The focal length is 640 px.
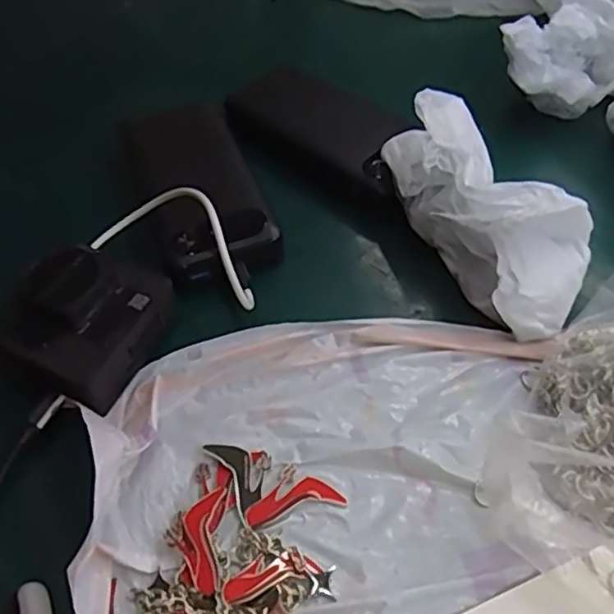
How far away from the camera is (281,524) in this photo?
0.298 meters

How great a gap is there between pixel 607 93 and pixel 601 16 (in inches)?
1.98

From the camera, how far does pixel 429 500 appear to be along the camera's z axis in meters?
0.303

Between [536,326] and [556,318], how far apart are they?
16 mm

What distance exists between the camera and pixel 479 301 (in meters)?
0.363

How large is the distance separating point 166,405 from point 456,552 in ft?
0.520

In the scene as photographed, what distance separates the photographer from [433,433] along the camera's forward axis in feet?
1.044

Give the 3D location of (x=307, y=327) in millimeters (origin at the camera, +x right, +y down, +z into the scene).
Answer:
(0, 11, 357)

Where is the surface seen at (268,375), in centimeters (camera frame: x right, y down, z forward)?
(-2.1, 3.7, 34.6)

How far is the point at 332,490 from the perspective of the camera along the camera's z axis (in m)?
0.308

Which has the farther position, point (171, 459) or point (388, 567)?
point (171, 459)

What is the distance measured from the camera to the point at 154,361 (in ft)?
1.166

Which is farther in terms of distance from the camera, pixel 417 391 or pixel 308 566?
pixel 417 391

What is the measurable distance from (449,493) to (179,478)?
130 mm

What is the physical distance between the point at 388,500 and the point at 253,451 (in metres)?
0.070

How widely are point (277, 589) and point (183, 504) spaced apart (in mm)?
62

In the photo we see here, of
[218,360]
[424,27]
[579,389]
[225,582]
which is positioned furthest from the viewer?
[424,27]

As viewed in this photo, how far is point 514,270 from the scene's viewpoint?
1.086 feet

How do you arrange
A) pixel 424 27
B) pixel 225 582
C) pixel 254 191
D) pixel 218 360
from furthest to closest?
pixel 424 27
pixel 254 191
pixel 218 360
pixel 225 582

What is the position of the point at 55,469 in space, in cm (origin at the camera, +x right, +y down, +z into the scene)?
(-12.7, 8.2, 32.6)

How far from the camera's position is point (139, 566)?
28.7cm

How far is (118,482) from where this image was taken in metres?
0.295

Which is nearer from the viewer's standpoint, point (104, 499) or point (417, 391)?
point (104, 499)
